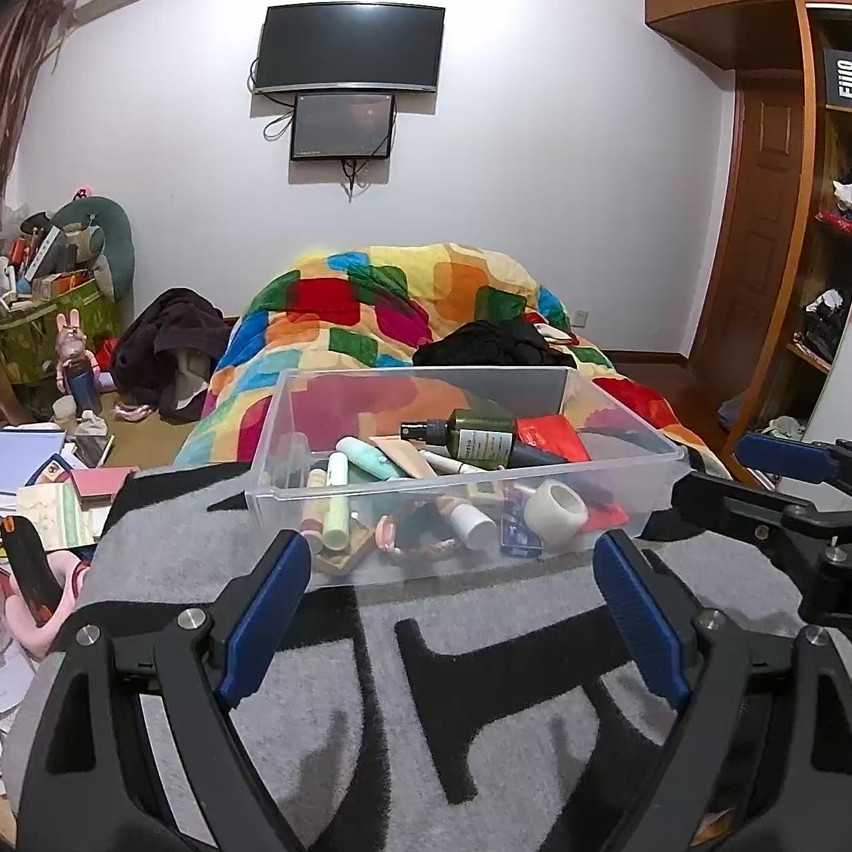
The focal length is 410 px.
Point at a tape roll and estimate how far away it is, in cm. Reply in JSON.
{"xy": [556, 509], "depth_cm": 22.4}
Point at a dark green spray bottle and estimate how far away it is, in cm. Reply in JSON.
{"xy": [476, 432], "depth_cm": 31.9}
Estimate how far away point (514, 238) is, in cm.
174.6
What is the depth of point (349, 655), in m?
0.174
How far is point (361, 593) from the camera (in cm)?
21.1
